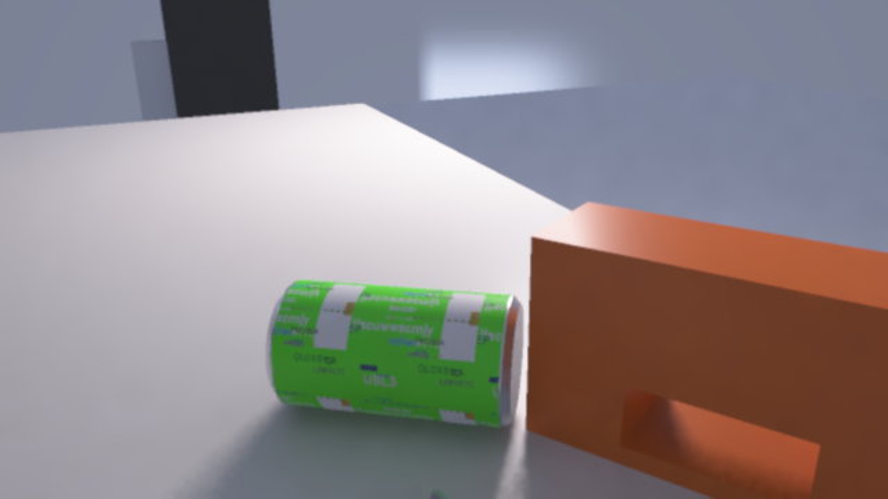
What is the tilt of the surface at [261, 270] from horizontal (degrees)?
0
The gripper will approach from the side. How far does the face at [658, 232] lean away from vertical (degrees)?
90
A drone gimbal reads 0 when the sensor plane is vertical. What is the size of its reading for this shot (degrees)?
21
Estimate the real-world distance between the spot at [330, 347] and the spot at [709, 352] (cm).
17
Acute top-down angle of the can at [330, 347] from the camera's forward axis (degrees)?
78
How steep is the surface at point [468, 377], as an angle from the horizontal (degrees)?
77
